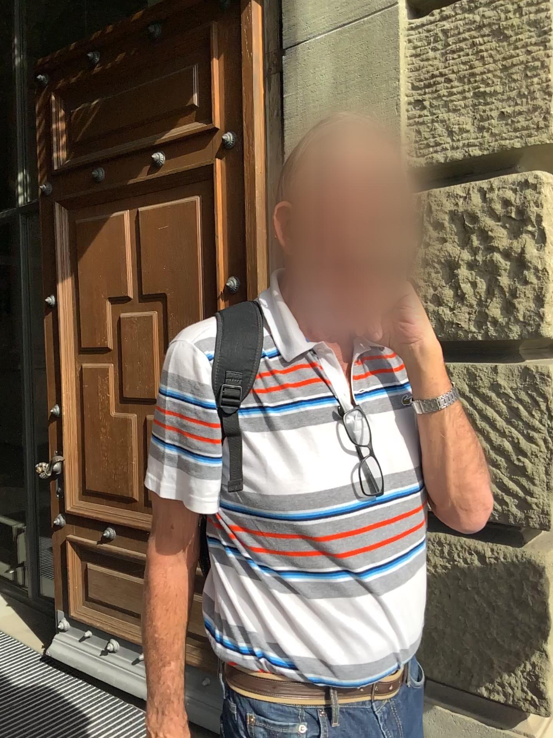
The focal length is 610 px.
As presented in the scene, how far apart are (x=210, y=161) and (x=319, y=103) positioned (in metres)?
0.51

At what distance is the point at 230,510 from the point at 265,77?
1728 millimetres

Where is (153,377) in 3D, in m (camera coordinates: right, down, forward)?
(-0.51, 0.07, 2.55)

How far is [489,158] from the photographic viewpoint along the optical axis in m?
1.70

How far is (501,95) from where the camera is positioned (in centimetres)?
166

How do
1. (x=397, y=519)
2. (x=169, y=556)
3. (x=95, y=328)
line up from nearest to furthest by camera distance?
(x=397, y=519) → (x=169, y=556) → (x=95, y=328)

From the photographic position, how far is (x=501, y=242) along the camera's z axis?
165 centimetres

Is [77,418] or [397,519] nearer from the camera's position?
[397,519]

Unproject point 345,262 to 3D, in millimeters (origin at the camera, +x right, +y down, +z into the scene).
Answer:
(99, -138, 863)

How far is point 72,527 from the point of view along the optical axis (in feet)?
9.61

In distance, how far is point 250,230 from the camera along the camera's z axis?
2.12 m

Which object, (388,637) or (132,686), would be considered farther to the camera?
(132,686)

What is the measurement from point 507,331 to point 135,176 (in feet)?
5.44

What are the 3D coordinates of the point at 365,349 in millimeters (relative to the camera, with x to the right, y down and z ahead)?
(136, -18, 924)

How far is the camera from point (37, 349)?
3.51 m

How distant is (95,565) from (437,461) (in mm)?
2338

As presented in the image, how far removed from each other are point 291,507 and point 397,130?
136 cm

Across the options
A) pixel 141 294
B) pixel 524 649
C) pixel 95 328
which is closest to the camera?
pixel 524 649

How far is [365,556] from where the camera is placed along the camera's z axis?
2.80 feet

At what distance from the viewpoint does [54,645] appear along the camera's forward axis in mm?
3094

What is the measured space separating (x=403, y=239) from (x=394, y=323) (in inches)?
41.4

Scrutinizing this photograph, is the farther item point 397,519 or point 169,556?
point 169,556

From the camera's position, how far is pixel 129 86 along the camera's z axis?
8.41 feet
